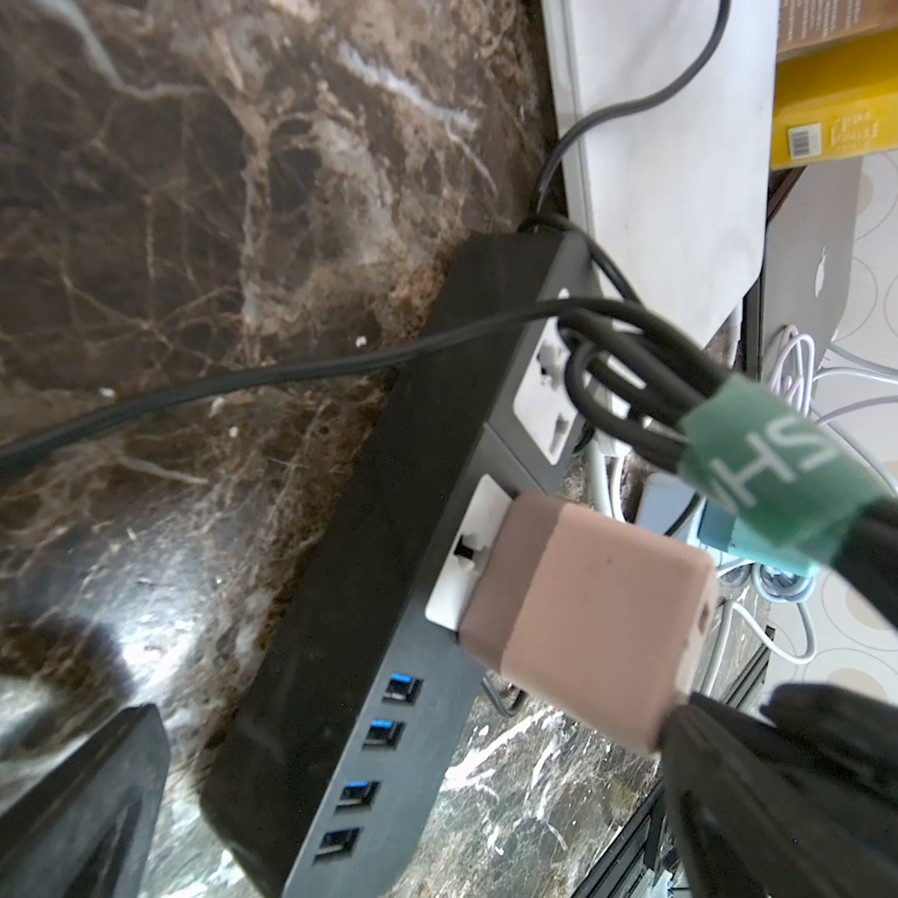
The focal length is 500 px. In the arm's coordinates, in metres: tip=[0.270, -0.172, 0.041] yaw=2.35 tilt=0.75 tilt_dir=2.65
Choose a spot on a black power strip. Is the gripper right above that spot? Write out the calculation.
Black power strip: pixel (395, 504)
Where the gripper would land: (350, 681)
Error right in the picture ≈ 0.021 m
Error up in the picture ≈ 0.030 m
Picture right, in the arm's axes = (cos(yaw), sin(yaw)) = (cos(2.35), sin(2.35)) = (-0.703, 0.711)
Picture up, in the arm's axes = (-sin(yaw), cos(yaw)) = (-0.711, -0.703)
Move = error right * picture right + error up * picture up = 0.021 * (-0.703, 0.711) + 0.030 * (-0.711, -0.703) = (-0.036, -0.006) m
Target = tip + move = (0.270, -0.172) + (-0.036, -0.006) = (0.234, -0.178) m
Length of the move = sqrt((-0.036)^2 + (-0.006)^2) = 0.036 m
Lined up (within 0.02 m)? 0.036 >= 0.02, so no
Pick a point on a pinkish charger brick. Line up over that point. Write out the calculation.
Pinkish charger brick: pixel (590, 614)
Where the gripper would land: (350, 681)
Error right in the picture ≈ 0.042 m
Error up in the picture ≈ 0.012 m
Picture right, in the arm's axes = (cos(yaw), sin(yaw)) = (cos(2.35), sin(2.35)) = (-0.703, 0.711)
Picture up, in the arm's axes = (-sin(yaw), cos(yaw)) = (-0.711, -0.703)
Move = error right * picture right + error up * picture up = 0.042 * (-0.703, 0.711) + 0.012 * (-0.711, -0.703) = (-0.038, 0.021) m
Target = tip + move = (0.270, -0.172) + (-0.038, 0.021) = (0.232, -0.151) m
Length of the move = sqrt((-0.038)^2 + 0.021^2) = 0.043 m
Lined up before moving (within 0.02 m)? 0.043 >= 0.02, so no
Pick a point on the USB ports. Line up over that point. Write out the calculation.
USB ports: pixel (381, 731)
Where the gripper would land: (350, 681)
Error right in the picture ≈ 0.007 m
Error up in the picture ≈ -0.016 m
Picture right, in the arm's axes = (cos(yaw), sin(yaw)) = (cos(2.35), sin(2.35)) = (-0.703, 0.711)
Picture up, in the arm's axes = (-sin(yaw), cos(yaw)) = (-0.711, -0.703)
Move = error right * picture right + error up * picture up = 0.007 * (-0.703, 0.711) + (-0.016) * (-0.711, -0.703) = (0.006, 0.016) m
Target = tip + move = (0.270, -0.172) + (0.006, 0.016) = (0.276, -0.156) m
Length of the move = sqrt(0.006^2 + 0.016^2) = 0.017 m
Lined up before moving (within 0.02 m)? 0.017 < 0.02, so yes
